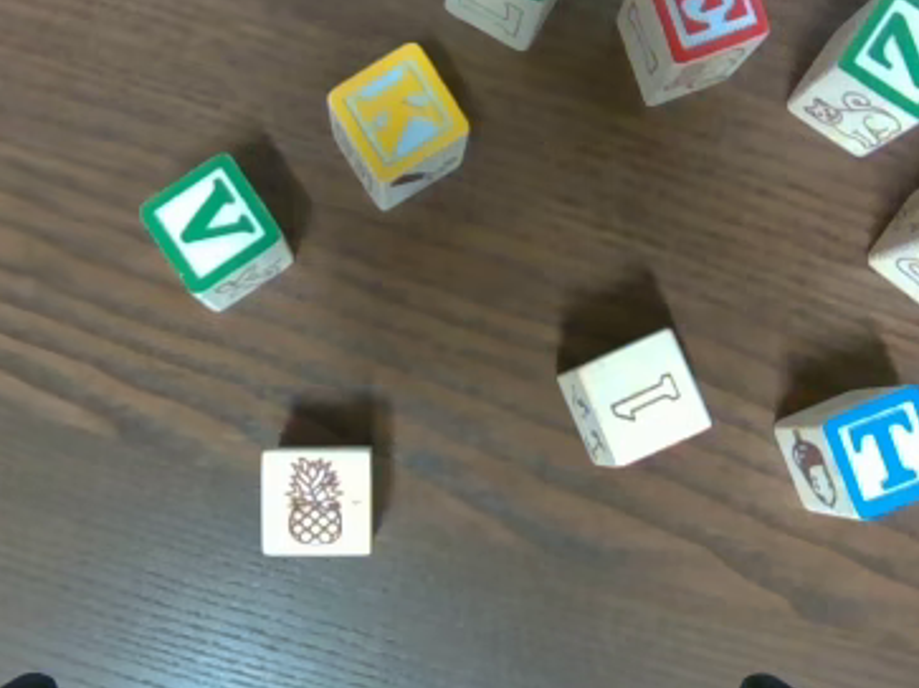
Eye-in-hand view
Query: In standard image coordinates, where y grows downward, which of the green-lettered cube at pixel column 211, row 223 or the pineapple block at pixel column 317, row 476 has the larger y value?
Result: The pineapple block
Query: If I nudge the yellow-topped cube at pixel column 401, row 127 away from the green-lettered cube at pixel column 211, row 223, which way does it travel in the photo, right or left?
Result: Right
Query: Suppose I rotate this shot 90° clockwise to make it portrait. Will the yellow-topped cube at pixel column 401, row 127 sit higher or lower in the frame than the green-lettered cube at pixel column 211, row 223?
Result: Lower
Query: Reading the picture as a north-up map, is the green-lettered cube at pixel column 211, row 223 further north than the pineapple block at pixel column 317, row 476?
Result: Yes
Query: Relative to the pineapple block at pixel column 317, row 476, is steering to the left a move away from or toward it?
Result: Toward
